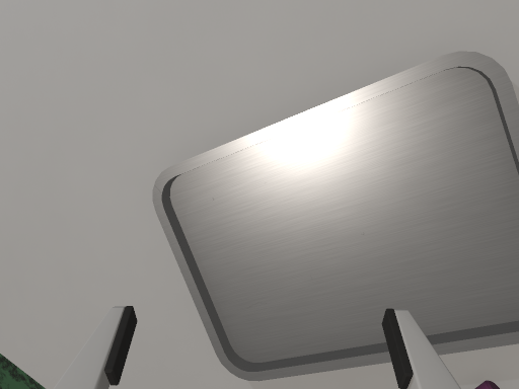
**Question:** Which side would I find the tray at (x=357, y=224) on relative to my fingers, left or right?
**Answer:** Right

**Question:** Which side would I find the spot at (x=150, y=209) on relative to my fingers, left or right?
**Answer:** Left

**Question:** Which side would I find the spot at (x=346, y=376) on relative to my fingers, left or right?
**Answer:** Right

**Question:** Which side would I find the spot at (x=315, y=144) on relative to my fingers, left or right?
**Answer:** Right

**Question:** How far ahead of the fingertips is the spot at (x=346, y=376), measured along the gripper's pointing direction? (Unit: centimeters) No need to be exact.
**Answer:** 4 cm

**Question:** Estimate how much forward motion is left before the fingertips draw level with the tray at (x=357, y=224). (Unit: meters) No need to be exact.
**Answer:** 0.07 m

